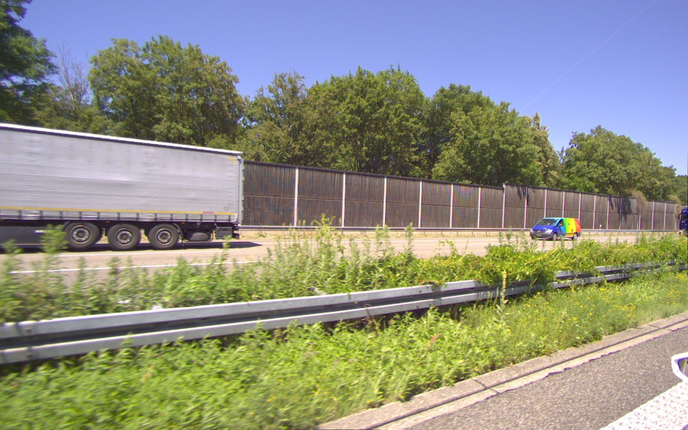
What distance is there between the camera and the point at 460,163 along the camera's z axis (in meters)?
36.0

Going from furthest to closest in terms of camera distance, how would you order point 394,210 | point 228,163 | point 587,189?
point 587,189 > point 394,210 > point 228,163

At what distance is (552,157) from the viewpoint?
65.7 meters

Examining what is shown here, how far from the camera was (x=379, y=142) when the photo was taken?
30025mm

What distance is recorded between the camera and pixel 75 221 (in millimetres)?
12683

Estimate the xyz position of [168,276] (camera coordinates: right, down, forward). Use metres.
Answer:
(-1.72, 0.55, 3.41)

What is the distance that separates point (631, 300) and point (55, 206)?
1597cm

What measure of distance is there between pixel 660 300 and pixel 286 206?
70.3 feet

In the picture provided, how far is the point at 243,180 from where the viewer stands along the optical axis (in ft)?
49.8

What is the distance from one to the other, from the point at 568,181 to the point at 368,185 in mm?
35811

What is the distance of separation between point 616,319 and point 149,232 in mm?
14437

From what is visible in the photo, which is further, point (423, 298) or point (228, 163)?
point (228, 163)

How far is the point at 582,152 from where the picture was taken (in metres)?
50.5

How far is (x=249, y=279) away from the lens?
12.3ft

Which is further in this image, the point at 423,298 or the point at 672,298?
the point at 672,298

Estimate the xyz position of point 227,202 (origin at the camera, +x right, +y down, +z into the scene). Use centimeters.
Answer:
(-503, -60, 1486)

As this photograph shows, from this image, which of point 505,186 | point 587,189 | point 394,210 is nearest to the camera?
point 394,210

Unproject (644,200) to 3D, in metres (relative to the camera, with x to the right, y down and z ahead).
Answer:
(49.55, -2.67, 58.67)

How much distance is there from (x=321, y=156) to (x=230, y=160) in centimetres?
1410

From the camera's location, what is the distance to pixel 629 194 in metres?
53.6

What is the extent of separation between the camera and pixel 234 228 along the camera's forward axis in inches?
632

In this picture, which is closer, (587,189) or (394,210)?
(394,210)

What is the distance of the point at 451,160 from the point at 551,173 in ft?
114
